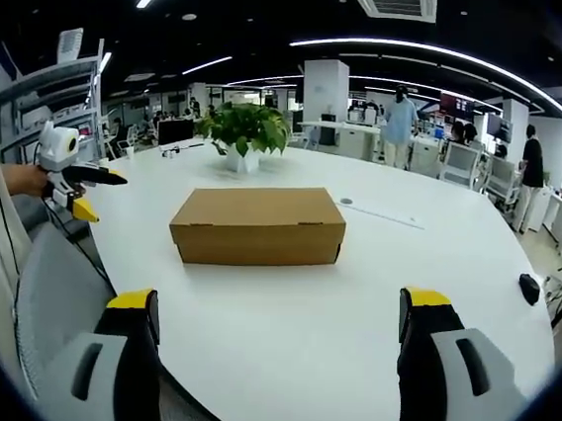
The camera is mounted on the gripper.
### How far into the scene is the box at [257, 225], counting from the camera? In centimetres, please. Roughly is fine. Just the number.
32

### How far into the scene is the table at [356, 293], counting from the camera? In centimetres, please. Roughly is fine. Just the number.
31

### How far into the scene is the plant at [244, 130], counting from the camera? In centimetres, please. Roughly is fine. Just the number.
73

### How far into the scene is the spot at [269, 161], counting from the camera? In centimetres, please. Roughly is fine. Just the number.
100

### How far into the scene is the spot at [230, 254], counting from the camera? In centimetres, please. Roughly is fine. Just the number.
35

